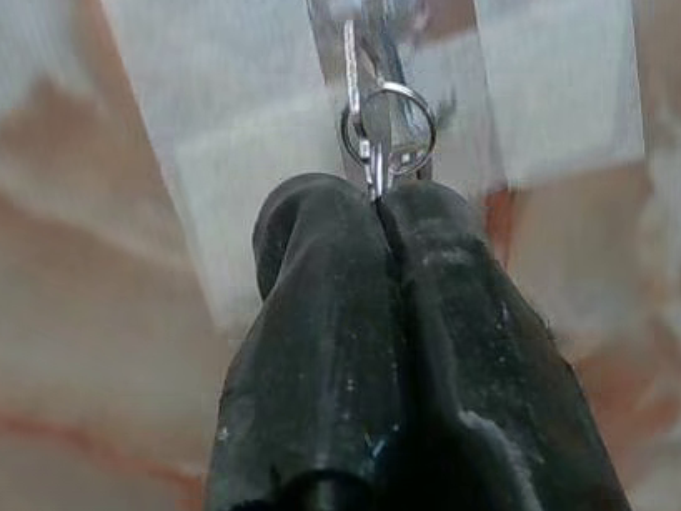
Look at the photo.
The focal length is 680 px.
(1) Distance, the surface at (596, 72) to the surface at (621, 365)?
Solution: approx. 8 cm
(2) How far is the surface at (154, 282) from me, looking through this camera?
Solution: approx. 13 cm
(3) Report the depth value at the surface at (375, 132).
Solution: approx. 12 cm
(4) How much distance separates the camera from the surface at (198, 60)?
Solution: approx. 11 cm
